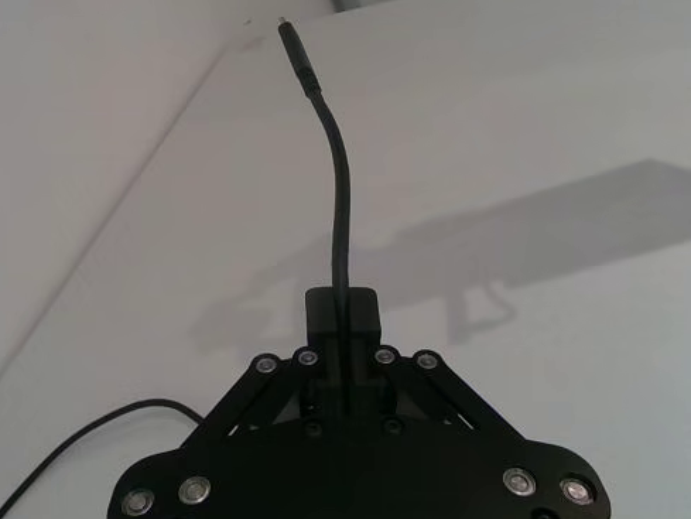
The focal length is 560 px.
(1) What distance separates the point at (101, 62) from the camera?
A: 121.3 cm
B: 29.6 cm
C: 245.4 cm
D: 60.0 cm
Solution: D
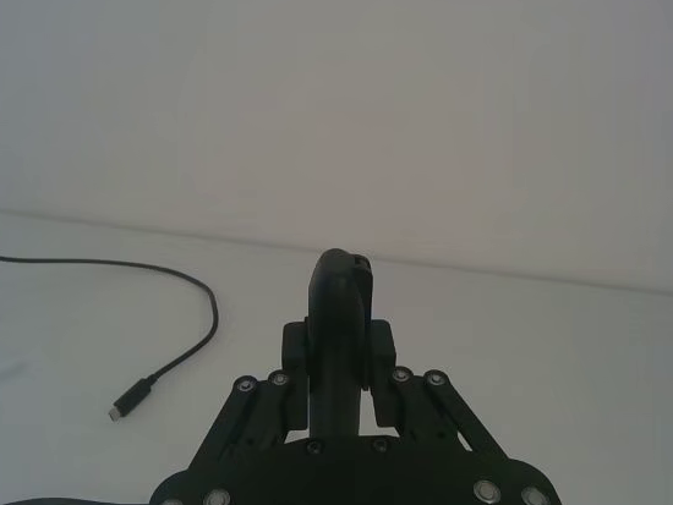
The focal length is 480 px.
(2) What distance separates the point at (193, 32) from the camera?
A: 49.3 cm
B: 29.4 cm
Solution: A
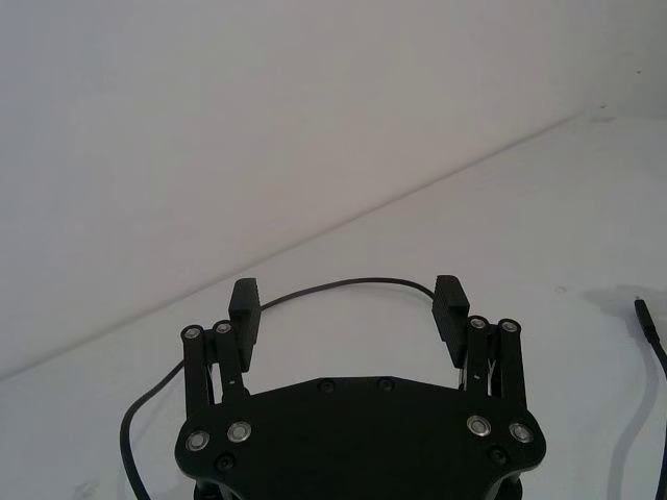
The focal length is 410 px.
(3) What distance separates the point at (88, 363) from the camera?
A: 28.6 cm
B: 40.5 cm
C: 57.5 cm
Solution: B
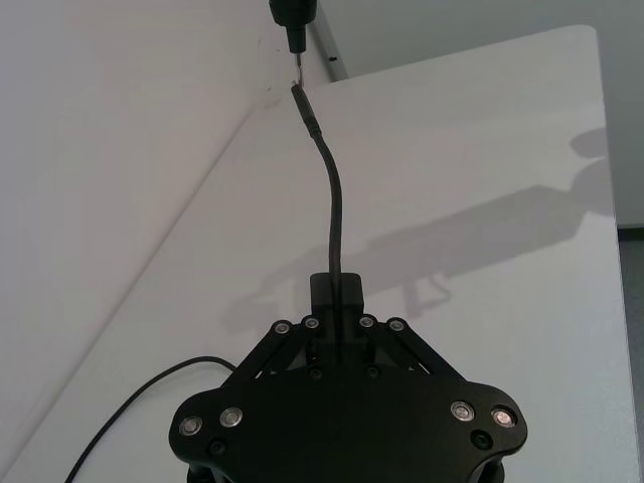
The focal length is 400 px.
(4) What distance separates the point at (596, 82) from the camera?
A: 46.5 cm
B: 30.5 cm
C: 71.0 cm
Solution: A
